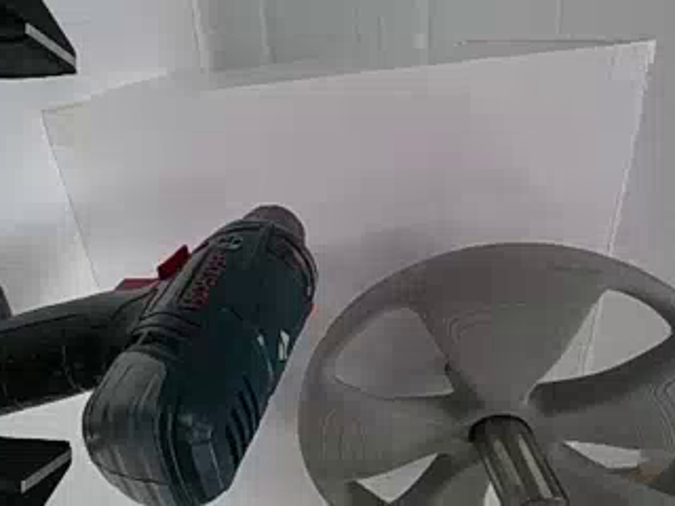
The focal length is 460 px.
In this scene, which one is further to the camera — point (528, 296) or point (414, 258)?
point (414, 258)

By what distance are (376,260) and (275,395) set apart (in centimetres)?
15.3

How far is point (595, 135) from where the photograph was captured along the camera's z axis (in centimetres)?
32.5

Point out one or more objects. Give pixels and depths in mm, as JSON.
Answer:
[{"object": "drill", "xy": [222, 336], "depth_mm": 122}]

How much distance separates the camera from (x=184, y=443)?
0.337ft

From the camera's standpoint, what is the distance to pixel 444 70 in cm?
30.1

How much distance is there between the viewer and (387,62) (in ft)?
1.179

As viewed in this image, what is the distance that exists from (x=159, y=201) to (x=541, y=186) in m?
0.275

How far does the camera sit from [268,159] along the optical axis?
316 millimetres

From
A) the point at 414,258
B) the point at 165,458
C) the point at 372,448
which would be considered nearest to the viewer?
the point at 165,458

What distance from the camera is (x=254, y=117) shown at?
304 mm

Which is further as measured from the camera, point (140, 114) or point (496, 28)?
point (496, 28)

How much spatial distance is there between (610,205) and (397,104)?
0.176 metres

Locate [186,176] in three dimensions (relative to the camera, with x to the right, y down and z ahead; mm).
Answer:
(-108, -55, 317)

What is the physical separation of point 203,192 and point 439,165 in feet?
0.554

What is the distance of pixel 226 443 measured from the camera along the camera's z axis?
0.111 m

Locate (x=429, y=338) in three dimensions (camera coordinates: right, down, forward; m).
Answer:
(0.076, 0.072, 0.389)

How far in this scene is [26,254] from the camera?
0.876 ft
